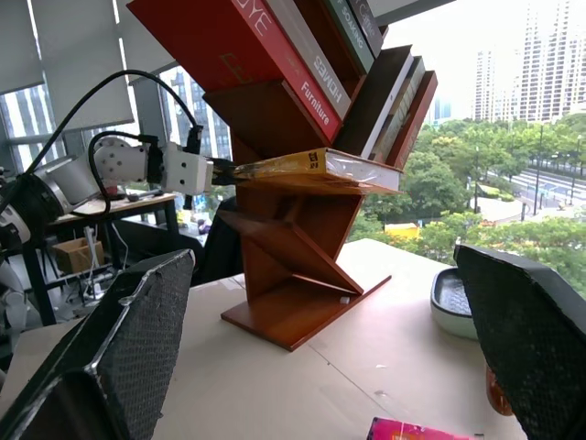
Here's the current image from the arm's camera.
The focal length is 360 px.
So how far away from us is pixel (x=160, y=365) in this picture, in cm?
7.6 cm
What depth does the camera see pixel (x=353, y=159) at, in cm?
36.6 cm
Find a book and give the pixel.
(x=316, y=169)
